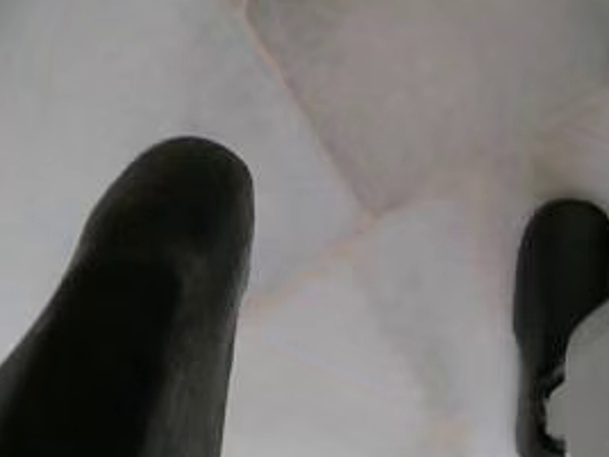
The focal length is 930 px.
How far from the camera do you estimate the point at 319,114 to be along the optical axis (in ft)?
2.096

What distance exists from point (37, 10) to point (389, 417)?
14.84 inches

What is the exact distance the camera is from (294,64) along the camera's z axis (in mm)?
637

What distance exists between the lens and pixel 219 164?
0.099 m

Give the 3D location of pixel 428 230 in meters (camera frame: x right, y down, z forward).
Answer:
(0.087, 0.001, 0.637)

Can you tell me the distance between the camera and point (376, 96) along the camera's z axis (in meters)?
0.632

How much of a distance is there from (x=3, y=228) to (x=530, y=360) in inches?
14.92

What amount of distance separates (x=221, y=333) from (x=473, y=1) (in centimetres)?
56.5

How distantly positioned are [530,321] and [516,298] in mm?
26

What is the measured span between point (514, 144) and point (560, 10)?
9.7 centimetres

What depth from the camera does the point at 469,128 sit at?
0.626 metres

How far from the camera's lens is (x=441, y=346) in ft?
2.114

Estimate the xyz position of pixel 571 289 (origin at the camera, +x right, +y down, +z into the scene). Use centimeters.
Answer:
(17.3, 4.0, 58.7)

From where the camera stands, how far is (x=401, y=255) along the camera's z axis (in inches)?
25.28

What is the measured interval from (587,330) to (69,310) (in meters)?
0.314

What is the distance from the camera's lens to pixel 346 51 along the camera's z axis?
2.071ft

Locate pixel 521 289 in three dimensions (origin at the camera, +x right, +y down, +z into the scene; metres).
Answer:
(0.147, 0.041, 0.615)

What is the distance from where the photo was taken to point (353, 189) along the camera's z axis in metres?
0.642
